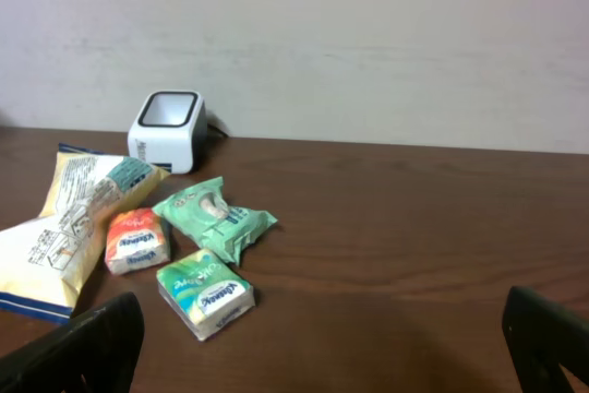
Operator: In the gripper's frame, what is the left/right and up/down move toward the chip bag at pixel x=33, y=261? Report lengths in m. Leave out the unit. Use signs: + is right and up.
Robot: (-0.229, -0.094)
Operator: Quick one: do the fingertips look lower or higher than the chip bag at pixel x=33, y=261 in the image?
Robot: lower
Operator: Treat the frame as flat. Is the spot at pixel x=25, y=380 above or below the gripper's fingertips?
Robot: below
